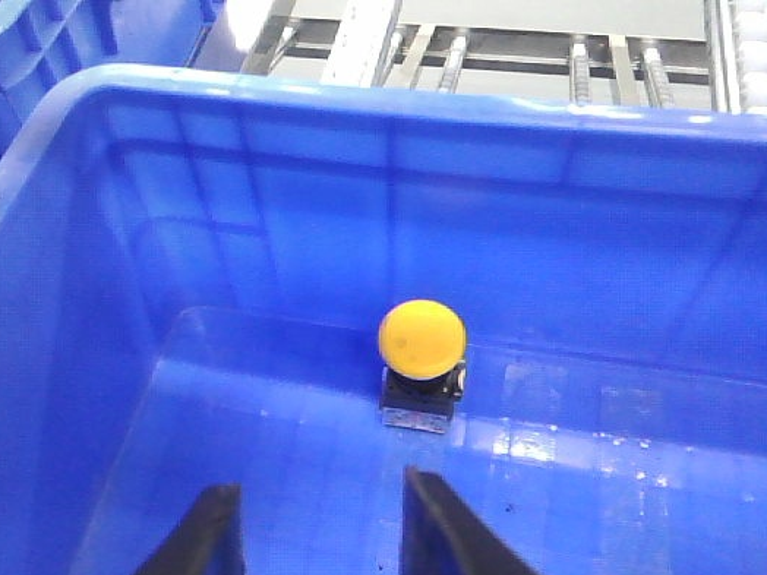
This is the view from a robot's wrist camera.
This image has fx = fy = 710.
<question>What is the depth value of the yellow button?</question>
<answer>approximately 31 cm</answer>
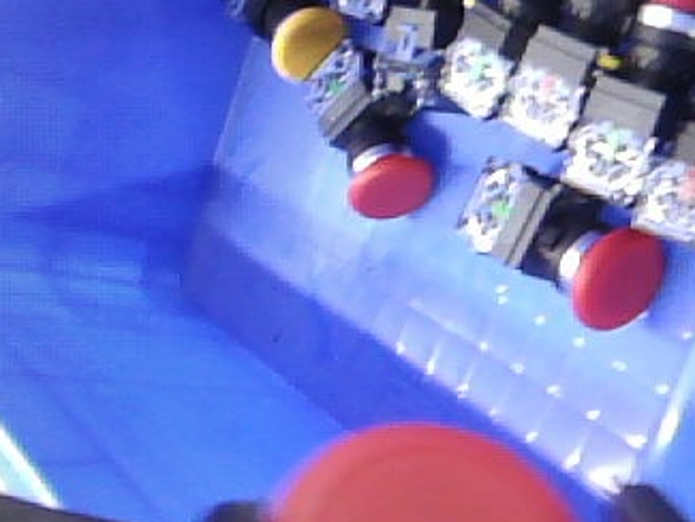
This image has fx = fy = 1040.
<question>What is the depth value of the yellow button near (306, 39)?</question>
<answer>approximately 48 cm</answer>
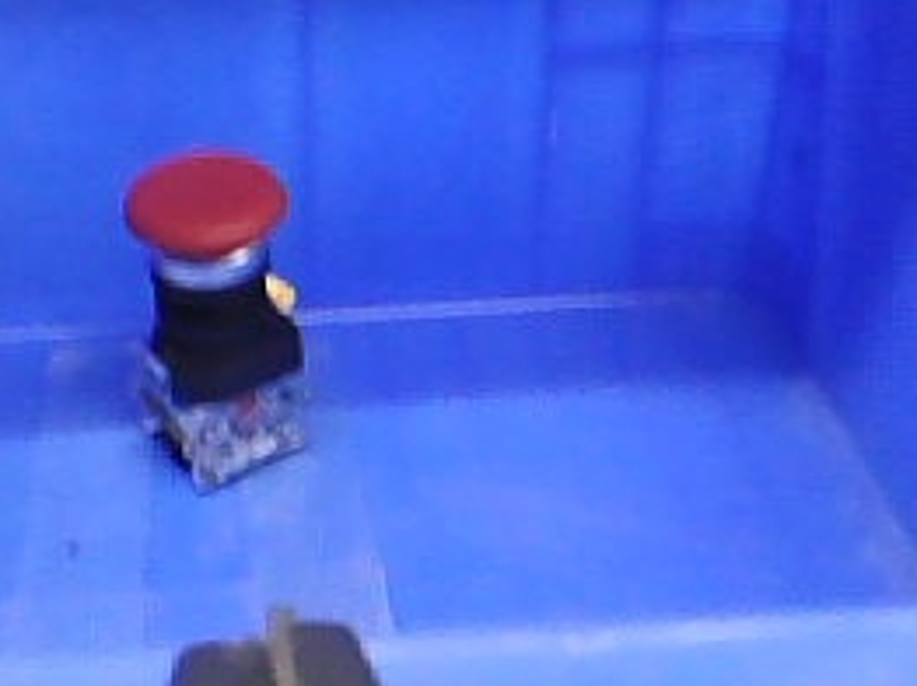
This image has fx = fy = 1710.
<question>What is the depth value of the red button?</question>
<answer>approximately 39 cm</answer>
